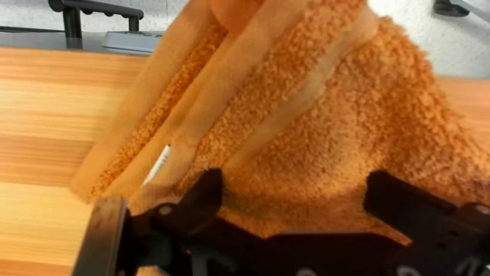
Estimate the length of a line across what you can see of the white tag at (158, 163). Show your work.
True size ≈ 2.3 cm
Opposite edges: (146, 184), (170, 146)
Size in pixels = √((170 - 146)² + (184 - 146)²) = 45 px
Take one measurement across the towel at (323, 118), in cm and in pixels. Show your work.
True size ≈ 15.3 cm
Opposite edges: (118, 110), (464, 124)
Size in pixels = √((464 - 118)² + (124 - 110)²) = 346 px
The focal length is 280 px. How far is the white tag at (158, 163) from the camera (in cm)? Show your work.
Depth = focal length · true size / size in pixels = 280 · 2.3 / 45 = 14.3 cm
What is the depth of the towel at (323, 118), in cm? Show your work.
Depth = focal length · true size / size in pixels = 280 · 15.3 / 346 = 12.4 cm
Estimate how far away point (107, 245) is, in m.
0.085
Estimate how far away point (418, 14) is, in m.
0.663
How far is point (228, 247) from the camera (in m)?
0.088
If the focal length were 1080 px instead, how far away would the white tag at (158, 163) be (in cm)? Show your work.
Depth = focal length · true size / size in pixels = 1080 · 2.3 / 45 = 55.2 cm
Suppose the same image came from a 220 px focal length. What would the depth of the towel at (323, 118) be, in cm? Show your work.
Depth = focal length · true size / size in pixels = 220 · 15.3 / 346 = 9.7 cm
